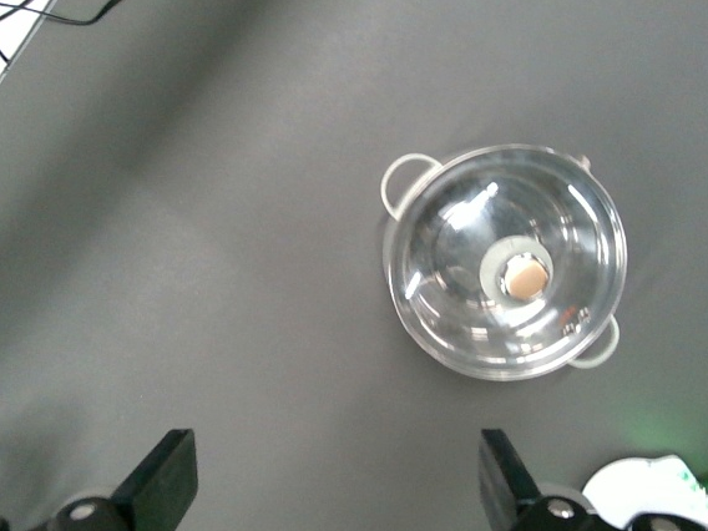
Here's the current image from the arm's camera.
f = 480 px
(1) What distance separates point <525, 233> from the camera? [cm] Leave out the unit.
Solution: 57.0
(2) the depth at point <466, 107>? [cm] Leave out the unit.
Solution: 58.5
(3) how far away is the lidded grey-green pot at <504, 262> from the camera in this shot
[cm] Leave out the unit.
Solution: 43.8
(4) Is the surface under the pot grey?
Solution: Yes, it's grey.
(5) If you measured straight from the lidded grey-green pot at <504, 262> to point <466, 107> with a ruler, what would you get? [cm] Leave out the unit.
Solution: 23.8
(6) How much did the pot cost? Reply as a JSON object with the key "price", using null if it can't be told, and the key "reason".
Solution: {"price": null, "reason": "The photo doesn't show what the pot cost."}
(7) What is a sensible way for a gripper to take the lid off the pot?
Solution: Grip the knob in the middle and lift the lid straight up.
